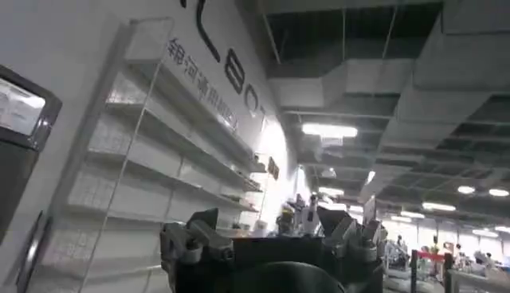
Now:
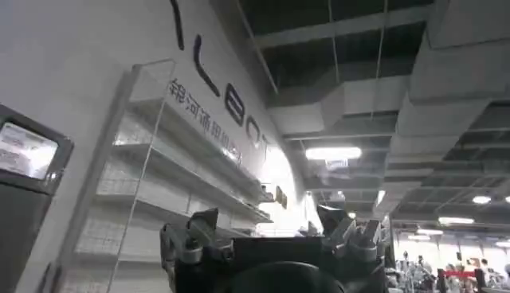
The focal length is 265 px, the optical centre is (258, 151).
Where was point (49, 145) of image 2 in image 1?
[36, 101]
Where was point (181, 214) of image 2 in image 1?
[171, 177]
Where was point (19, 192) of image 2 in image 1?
[5, 145]
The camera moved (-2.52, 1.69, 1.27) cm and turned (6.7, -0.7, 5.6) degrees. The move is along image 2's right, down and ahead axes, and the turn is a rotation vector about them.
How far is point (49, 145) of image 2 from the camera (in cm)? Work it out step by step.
Same point in image 1: (36, 101)
Lens distortion: small
With the camera's turn undone = (36, 101) rotated by (-6.7, 0.7, -5.6) degrees = (41, 154)
Shift in y = 154 − 145 = 9 px, too small to triangulate
Depth by eye ≈ 51.5 cm
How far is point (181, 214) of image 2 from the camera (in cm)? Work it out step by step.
Same point in image 1: (171, 177)
Lens distortion: small
With the camera's turn undone = (171, 177) rotated by (-6.7, 0.7, -5.6) degrees = (177, 217)
Shift in x = 177 − 181 = -4 px, too small to triangulate
Depth by eye ≈ 153.2 cm
